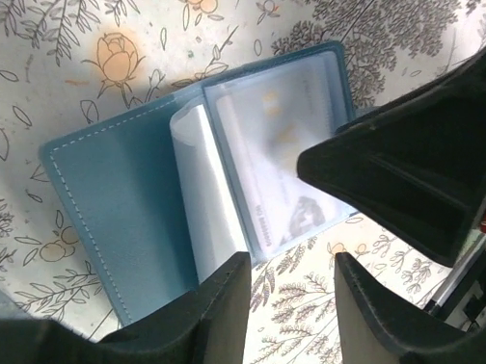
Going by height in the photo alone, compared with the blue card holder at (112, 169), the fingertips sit lower.
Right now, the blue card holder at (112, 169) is 89 mm from the gripper tips.
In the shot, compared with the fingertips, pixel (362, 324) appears lower.
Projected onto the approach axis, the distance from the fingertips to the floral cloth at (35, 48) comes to 64 mm.
